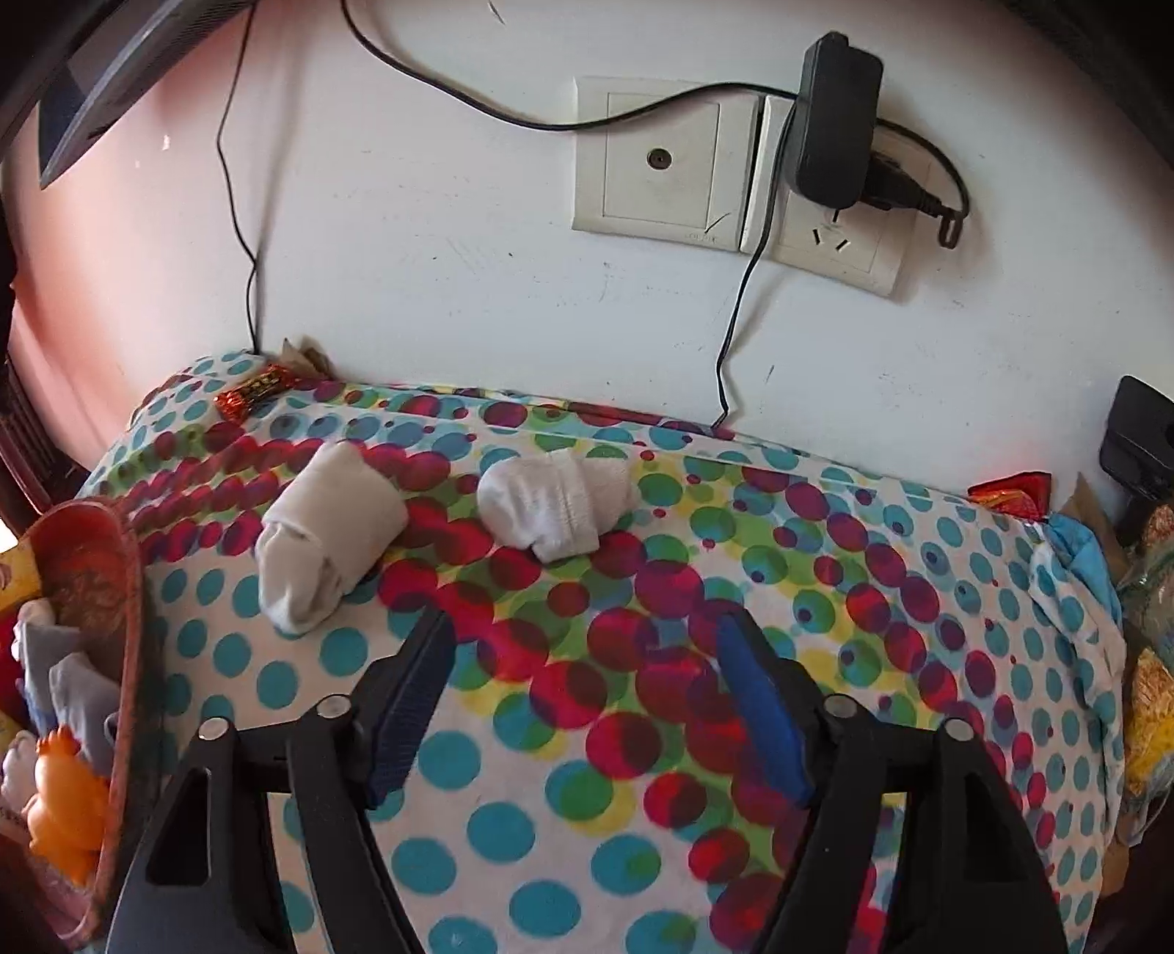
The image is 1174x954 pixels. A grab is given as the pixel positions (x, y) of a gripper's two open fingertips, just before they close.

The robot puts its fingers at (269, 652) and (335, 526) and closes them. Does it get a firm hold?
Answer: No

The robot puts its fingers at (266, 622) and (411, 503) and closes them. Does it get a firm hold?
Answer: Yes

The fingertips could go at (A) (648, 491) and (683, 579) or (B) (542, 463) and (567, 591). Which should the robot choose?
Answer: B

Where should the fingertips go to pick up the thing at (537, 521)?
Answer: [[467, 522], [641, 507]]

